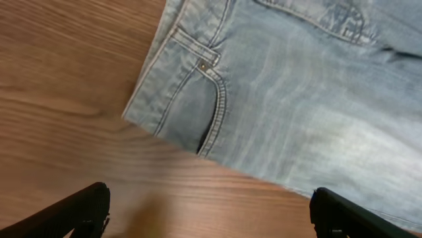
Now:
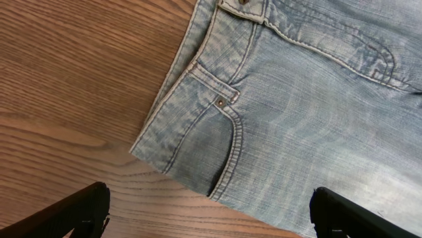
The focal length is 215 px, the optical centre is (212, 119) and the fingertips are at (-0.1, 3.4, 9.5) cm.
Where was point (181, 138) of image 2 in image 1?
[169, 101]
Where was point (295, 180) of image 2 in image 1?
[277, 136]
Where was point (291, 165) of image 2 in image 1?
[272, 123]
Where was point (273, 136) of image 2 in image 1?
[255, 96]
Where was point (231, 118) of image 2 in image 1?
[214, 81]
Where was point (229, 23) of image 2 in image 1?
out of view
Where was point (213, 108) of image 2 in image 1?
[197, 72]
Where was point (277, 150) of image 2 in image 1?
[258, 109]
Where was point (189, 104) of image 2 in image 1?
[174, 68]
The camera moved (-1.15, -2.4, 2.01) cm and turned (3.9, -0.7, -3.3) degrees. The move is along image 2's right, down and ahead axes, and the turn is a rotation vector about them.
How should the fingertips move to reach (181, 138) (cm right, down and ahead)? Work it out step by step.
Match in image 1: (169, 101)
Lens distortion: small
Without the rotation = (169, 101) rotated by (-3.9, 0.7, 3.3) degrees = (173, 113)
Parallax in y = 113 − 138 = -25 px
Pixels from centre = 113 − 119 = -6 px
Depth = (focal length × move down − pixels from centre × move ahead) ÷ parallax = (215 × (-2.4) − (-6) × 2.01) ÷ (-25) = (-516 − (-12.06)) ÷ (-25) = -503.94 ÷ (-25) = 20.2 cm
Right of the camera = (x − centre x) × depth ÷ focal length = (181 − 212) × 20.2 ÷ 215 = -2.9 cm
Down from the camera = (y − centre y) × depth ÷ focal length = (138 − 119) × 20.2 ÷ 215 = 1.8 cm
Offset = (right, down, depth) − fingertips = (-2.9, 1.8, 20.2) − (-0.1, 3.4, 9.5) = (-2.8, -1.6, 10.7) cm
If I closed now, would that point be between the fingertips? no
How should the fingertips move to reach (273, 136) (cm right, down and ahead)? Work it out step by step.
Match in image 1: (255, 96)
Lens distortion: small
Without the rotation = (255, 96) rotated by (-3.9, 0.7, 3.3) degrees = (258, 113)
Parallax in y = 113 − 136 = -23 px
Pixels from centre = 113 − 119 = -6 px
Depth = (focal length × move down − pixels from centre × move ahead) ÷ parallax = (215 × (-2.4) − (-6) × 2.01) ÷ (-23) = (-516 − (-12.06)) ÷ (-23) = -503.94 ÷ (-23) = 21.9 cm
Right of the camera = (x − centre x) × depth ÷ focal length = (273 − 212) × 21.9 ÷ 215 = 6.2 cm
Down from the camera = (y − centre y) × depth ÷ focal length = (136 − 119) × 21.9 ÷ 215 = 1.7 cm
Offset = (right, down, depth) − fingertips = (6.2, 1.7, 21.9) − (-0.1, 3.4, 9.5) = (6.3, -1.7, 12.4) cm
If I closed now, would that point be between the fingertips? no
